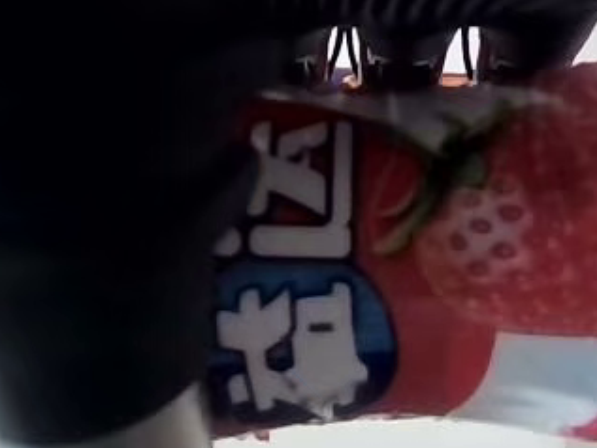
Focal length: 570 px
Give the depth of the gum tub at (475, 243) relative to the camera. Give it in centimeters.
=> 8.5
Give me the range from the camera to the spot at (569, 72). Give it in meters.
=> 0.087
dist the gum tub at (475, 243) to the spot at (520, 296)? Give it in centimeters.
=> 1.1
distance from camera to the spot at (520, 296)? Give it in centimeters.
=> 8.5
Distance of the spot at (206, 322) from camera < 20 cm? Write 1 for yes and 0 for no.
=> 1
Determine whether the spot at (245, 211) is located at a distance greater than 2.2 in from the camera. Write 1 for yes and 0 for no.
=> 1
